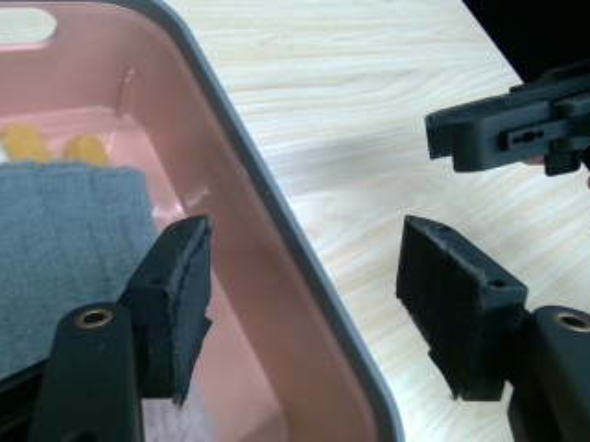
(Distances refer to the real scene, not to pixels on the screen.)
Measured point to point, the point at <515, 314> and the point at <177, 371> are 2.4 inches apart.
Measured point to point, the point at <6, 337> and the point at <231, 24> are 12.5 inches apart.
Measured point to point, the point at <542, 326> and the point at <506, 194> are 16.5 inches apart.
From the viewpoint of this photo, the point at <177, 371> is 2.9 inches away.
